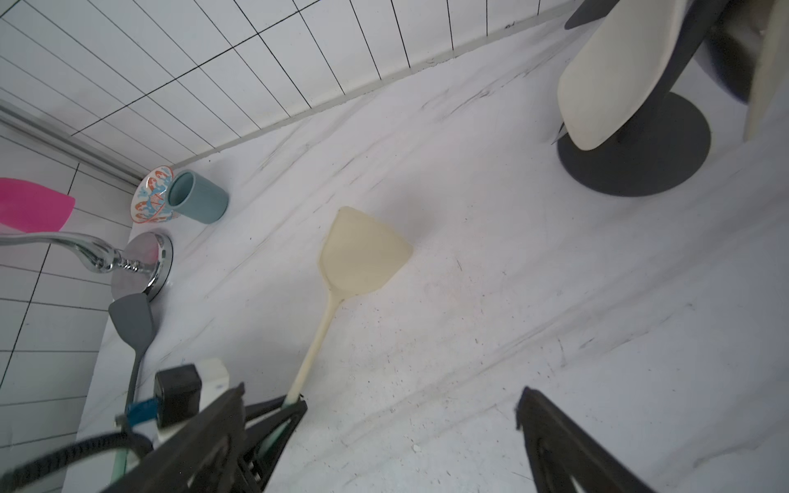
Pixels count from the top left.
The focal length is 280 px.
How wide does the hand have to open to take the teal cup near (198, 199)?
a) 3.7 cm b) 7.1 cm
b) 7.1 cm
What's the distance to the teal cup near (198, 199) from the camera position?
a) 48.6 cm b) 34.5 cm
a) 48.6 cm
